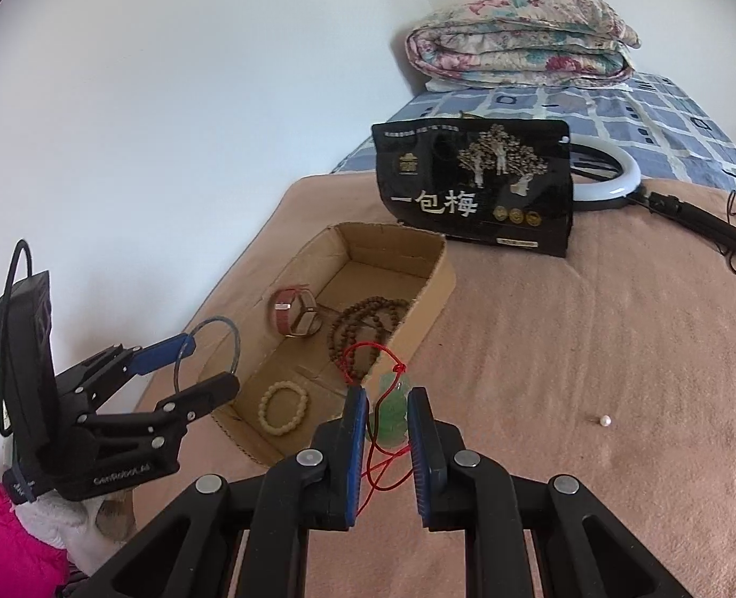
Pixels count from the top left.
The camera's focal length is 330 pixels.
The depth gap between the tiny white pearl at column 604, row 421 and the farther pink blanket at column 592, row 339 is 5.2 cm.
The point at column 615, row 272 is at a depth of 27.7 cm.
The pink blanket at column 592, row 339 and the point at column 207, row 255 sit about 57.0 cm from each other.
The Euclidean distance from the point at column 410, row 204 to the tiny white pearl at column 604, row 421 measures 31.9 cm.
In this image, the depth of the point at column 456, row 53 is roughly 79.2 cm.
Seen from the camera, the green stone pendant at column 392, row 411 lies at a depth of 12.2 cm.
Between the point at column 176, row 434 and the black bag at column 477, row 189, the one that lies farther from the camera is the black bag at column 477, row 189.
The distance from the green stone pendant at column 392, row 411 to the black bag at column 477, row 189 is 29.2 cm.
